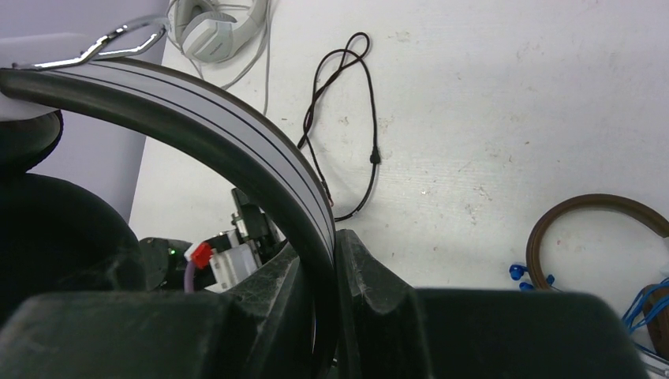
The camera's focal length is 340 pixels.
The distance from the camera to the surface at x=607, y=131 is 40.9 cm.
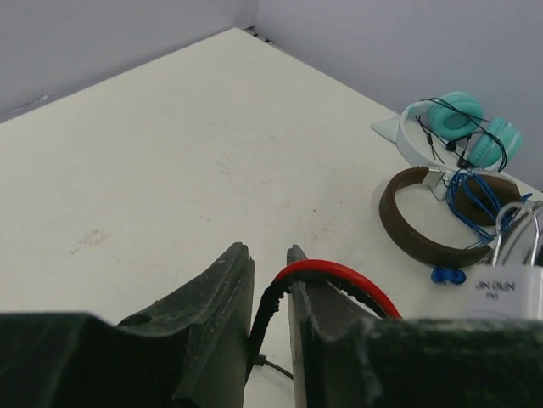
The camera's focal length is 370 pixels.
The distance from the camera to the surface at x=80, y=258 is 35.7 cm.
